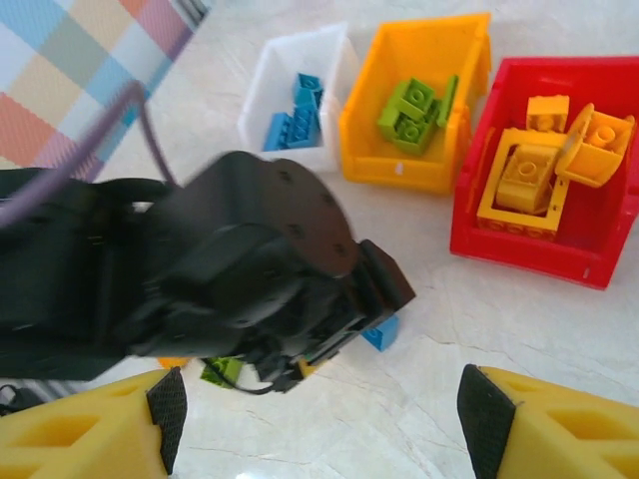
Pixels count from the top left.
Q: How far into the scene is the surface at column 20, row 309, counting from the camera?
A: Estimated at 13.1cm.
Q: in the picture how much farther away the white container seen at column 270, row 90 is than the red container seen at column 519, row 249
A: Roughly 19.8cm.
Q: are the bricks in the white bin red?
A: No, they're blue.
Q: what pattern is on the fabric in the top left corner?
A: It has a multicoloured check or diamond pattern.
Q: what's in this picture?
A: A wrist-level view of a pale tabletop with bins of toy building bricks at the back, a black robot arm or gripper reaching in from the left, and yellow gripper fingers at the bottom edge.
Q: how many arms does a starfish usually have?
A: Usually five.
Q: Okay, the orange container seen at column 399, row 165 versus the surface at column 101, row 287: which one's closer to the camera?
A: The surface at column 101, row 287 is nearer.
